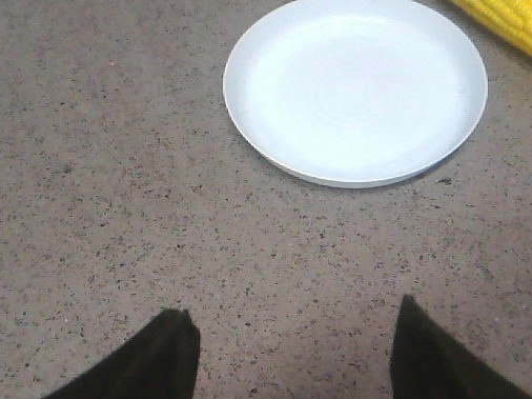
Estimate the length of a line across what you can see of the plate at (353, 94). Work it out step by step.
True size ~ 18.0 cm
Edges: (224, 93), (486, 93)
Apparent size = 486 - 224 = 262 px
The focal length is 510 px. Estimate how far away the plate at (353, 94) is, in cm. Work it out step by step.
Depth = focal length * true size / apparent size = 510 * 18.0 / 262 = 35.0 cm
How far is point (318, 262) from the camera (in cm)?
31.4
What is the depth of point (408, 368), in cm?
11.3
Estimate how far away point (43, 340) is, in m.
0.296
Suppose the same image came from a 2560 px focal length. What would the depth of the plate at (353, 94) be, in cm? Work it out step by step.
Depth = focal length * true size / apparent size = 2560 * 18.0 / 262 = 175.9 cm
